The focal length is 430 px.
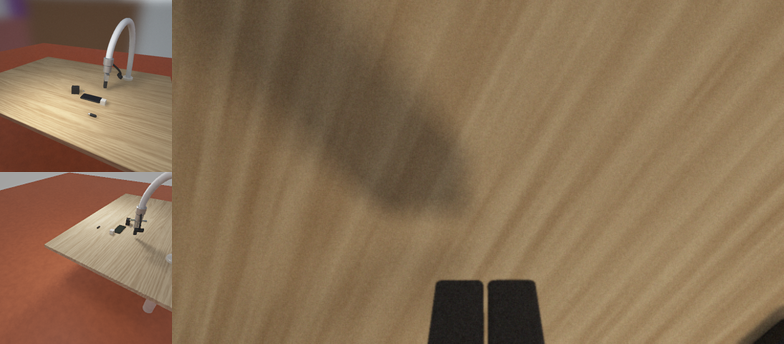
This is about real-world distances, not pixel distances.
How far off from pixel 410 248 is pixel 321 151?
0.142 ft

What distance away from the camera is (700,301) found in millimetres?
155

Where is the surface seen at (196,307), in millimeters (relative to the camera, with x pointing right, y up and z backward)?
(-103, -49, -156)

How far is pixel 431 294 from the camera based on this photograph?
153 millimetres

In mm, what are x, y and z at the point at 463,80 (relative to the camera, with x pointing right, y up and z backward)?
(-4, 24, -112)

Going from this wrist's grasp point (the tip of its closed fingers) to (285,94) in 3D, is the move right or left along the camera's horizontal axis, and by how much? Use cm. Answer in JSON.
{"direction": "left", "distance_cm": 5.4}

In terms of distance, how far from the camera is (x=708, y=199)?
5.19 inches

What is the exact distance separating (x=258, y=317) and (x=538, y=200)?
0.371 ft

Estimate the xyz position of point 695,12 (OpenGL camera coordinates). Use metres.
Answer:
(0.053, 0.039, -0.104)

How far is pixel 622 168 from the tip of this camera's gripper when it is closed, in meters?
0.057

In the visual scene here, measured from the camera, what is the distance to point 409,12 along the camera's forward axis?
10.4 cm

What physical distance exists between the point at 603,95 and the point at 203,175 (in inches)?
4.66

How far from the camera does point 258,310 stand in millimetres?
157

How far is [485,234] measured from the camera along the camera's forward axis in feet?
0.455

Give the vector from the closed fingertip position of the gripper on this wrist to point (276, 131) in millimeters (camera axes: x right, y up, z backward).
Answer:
(-59, 49, -1)

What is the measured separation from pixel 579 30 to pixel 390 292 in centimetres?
10.7

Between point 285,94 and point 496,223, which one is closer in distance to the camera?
point 285,94

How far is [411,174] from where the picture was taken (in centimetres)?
12.7

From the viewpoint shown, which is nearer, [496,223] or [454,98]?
[454,98]

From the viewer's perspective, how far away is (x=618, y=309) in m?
0.157

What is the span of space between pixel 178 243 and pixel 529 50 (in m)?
0.129

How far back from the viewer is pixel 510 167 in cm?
12.6

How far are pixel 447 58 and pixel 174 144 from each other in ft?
0.272
